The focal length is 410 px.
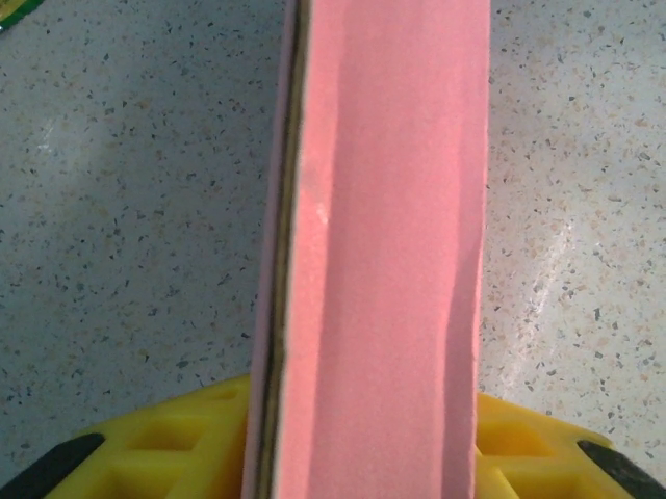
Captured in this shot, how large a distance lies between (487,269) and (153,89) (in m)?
0.178

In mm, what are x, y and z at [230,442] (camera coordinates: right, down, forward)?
(-17, 32, 66)

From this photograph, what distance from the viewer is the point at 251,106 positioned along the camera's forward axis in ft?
0.631

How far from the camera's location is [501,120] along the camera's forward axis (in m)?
0.193

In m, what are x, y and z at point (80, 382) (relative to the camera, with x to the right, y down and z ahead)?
(-0.109, 0.058, 0.174)

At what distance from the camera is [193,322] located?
178mm

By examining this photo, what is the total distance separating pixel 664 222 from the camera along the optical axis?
0.612ft

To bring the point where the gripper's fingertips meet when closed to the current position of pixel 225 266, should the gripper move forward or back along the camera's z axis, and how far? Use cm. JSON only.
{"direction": "forward", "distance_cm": 8.8}

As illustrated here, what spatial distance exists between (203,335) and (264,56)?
13.5 centimetres

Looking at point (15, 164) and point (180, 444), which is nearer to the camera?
point (180, 444)

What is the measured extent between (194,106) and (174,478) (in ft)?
0.572

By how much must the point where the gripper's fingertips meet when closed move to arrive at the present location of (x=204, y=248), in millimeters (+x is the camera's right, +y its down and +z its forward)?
(-59, -34, 89)

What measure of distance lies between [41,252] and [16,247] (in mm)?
12

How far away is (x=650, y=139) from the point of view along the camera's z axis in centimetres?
19.2

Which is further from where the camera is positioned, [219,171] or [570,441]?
[219,171]

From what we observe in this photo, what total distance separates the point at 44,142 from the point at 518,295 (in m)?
0.231

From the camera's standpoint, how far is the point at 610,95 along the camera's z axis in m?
0.195

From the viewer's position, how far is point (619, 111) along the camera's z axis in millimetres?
194

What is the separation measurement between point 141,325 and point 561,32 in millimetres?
245

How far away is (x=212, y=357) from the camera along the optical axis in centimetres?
17.6

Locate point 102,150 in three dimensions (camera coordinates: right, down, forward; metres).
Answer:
(-0.108, -0.046, 0.189)

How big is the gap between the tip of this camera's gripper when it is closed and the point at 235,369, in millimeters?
95

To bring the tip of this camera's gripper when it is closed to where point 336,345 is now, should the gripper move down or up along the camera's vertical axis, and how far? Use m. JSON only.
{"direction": "up", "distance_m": 0.023}

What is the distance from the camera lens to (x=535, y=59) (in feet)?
0.648
